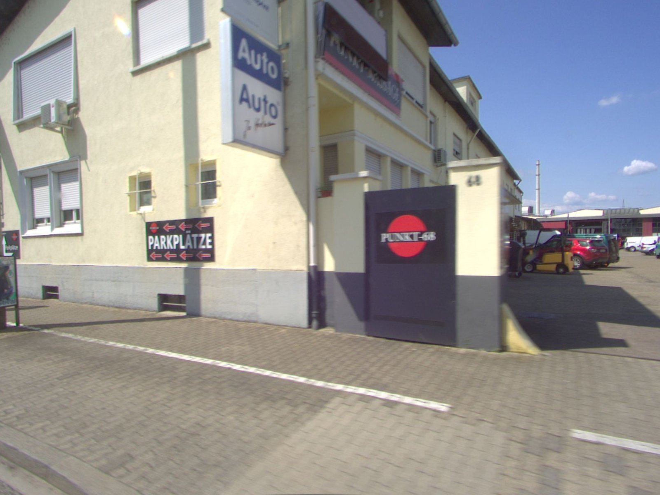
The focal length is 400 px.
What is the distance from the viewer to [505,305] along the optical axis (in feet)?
17.4

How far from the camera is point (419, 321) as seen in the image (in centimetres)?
551

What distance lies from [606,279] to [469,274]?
15602 mm

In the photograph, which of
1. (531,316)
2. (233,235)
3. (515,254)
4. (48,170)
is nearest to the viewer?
(233,235)

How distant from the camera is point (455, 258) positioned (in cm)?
526

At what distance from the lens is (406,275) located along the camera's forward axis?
18.3ft

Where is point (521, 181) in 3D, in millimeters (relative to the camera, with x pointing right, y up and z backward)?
(19253, 6411, -42056)

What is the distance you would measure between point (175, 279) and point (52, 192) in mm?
5296

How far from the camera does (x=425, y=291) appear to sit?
5438 millimetres

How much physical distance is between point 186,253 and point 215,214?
1044mm

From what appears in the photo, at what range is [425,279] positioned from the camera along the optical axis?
17.8 ft

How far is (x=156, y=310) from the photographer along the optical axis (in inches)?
323

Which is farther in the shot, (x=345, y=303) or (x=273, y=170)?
(x=273, y=170)

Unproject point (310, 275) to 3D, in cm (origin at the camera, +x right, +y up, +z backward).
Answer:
(-31, -43, -642)

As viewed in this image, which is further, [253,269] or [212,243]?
[212,243]

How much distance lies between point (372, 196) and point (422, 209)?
0.74 m

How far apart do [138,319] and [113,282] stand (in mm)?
2016

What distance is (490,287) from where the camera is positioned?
5.04m

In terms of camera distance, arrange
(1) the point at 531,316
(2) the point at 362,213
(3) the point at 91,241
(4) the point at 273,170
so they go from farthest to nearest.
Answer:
(3) the point at 91,241
(1) the point at 531,316
(4) the point at 273,170
(2) the point at 362,213

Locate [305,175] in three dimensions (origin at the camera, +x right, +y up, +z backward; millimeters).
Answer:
(-392, 1089, -6432)

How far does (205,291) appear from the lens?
7.52 meters

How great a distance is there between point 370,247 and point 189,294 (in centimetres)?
390

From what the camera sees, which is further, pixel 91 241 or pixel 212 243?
pixel 91 241
